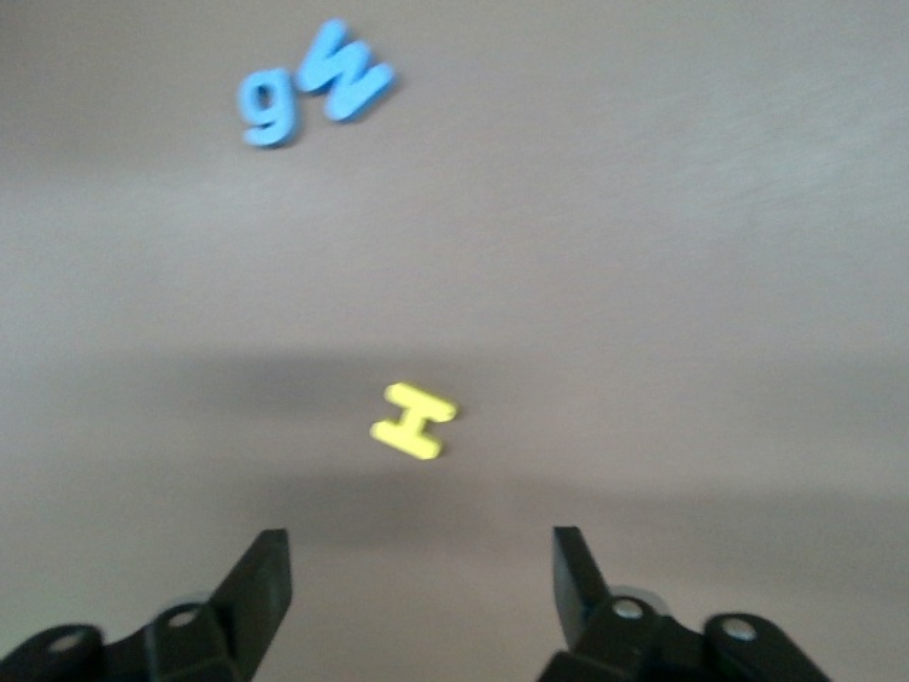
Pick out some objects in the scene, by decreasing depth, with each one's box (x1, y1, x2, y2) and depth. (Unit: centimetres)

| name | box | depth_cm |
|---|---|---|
| yellow letter H | [371, 382, 457, 460] | 26.0 |
| blue letter W | [295, 18, 395, 121] | 24.3 |

